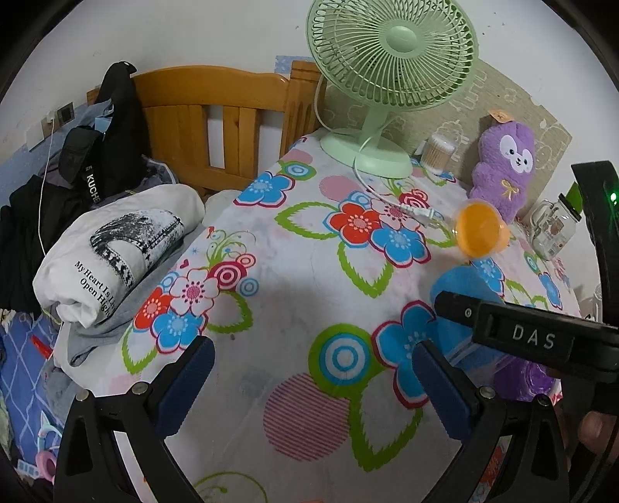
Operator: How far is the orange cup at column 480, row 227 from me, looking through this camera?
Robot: 9.7 in
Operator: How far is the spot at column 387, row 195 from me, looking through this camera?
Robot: 12.2 in
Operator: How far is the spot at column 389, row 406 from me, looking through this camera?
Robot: 5.6 in
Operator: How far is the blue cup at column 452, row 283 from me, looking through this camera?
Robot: 6.7 in
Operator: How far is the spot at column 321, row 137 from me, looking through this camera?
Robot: 16.1 in
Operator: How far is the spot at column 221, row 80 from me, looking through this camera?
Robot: 15.1 in
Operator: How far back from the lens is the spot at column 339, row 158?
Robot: 13.7 in
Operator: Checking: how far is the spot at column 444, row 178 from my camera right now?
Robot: 16.3 in
